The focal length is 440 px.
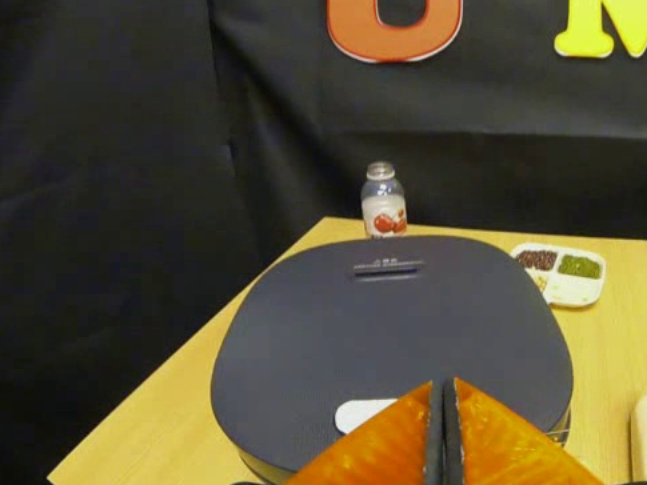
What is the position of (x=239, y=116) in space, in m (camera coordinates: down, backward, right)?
(-0.306, -0.906, -0.201)

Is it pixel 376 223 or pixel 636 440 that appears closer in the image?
pixel 636 440

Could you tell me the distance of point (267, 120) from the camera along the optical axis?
89.8cm

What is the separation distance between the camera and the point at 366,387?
18.1cm

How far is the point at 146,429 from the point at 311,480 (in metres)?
0.425

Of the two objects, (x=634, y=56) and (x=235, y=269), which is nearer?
(x=634, y=56)

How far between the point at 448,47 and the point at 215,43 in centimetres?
50.7

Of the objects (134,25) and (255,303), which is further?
(134,25)

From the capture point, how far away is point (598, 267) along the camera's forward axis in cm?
52.1

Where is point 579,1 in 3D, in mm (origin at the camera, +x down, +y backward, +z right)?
(-470, -516, 404)

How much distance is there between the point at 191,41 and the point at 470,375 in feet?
2.871

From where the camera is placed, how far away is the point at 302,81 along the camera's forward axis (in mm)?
800

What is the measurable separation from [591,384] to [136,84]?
0.898 metres

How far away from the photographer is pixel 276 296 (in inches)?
10.14

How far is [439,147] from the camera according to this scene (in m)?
0.740

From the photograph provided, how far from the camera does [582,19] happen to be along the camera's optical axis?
529 mm

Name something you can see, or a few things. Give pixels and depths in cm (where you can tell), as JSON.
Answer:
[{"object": "pale button", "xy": [363, 416]}, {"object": "rice cooker", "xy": [392, 343], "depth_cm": 20.4}, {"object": "wooden table", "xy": [168, 447], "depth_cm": 38.9}]

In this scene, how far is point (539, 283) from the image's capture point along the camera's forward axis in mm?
514
